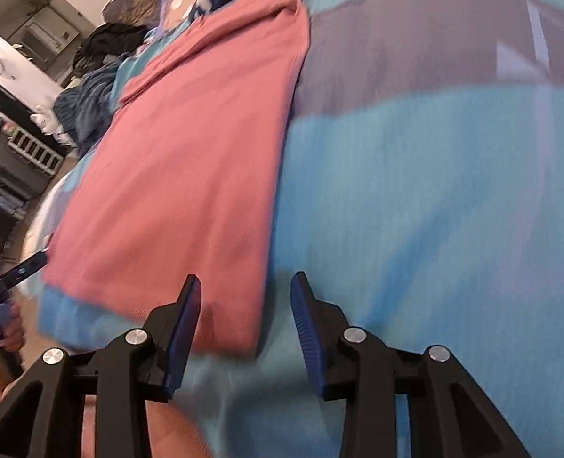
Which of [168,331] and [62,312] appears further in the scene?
[62,312]

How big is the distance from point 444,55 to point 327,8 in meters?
0.157

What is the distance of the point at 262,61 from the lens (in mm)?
221

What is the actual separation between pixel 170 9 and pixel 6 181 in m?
4.157

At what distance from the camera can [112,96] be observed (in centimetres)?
89.2

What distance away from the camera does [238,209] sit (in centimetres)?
14.9

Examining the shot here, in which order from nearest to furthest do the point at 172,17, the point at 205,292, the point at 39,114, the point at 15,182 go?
the point at 205,292, the point at 172,17, the point at 39,114, the point at 15,182

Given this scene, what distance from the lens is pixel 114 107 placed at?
899mm

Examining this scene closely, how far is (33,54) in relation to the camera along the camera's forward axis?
225.0 centimetres

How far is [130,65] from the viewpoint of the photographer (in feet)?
2.974

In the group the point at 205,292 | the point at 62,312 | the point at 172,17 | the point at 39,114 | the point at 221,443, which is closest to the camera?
the point at 221,443

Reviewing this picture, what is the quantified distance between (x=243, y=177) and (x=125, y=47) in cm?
141.8

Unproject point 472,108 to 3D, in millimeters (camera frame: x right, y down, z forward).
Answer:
(95, -55, 110)

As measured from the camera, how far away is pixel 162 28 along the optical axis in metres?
0.990

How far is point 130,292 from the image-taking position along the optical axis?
17.2 centimetres

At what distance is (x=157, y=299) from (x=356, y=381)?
0.127m

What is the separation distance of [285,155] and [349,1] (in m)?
0.199

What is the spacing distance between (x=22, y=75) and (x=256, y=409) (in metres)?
3.747

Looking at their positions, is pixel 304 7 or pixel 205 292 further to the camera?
pixel 304 7

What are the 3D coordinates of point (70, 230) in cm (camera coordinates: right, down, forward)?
(-25.5, 0.7, 28.4)

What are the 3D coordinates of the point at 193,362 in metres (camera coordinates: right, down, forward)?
(-0.042, 0.067, 0.129)

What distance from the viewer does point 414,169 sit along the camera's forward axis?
0.379 feet

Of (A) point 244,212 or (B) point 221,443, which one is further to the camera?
(A) point 244,212
